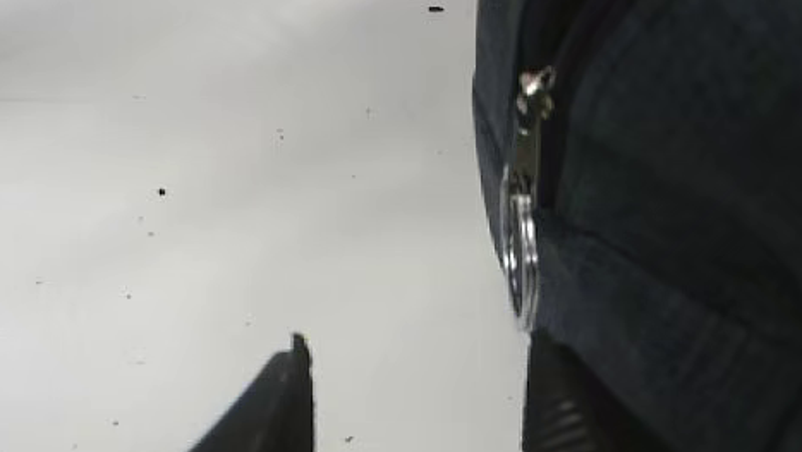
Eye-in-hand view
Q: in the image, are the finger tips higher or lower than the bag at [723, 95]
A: Lower
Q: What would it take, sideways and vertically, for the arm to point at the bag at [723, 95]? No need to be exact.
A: 1 inch to the right and 2 inches up
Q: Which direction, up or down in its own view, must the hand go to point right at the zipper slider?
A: Up
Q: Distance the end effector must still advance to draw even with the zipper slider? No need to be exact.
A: Around 1 inch
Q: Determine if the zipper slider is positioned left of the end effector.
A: Nope
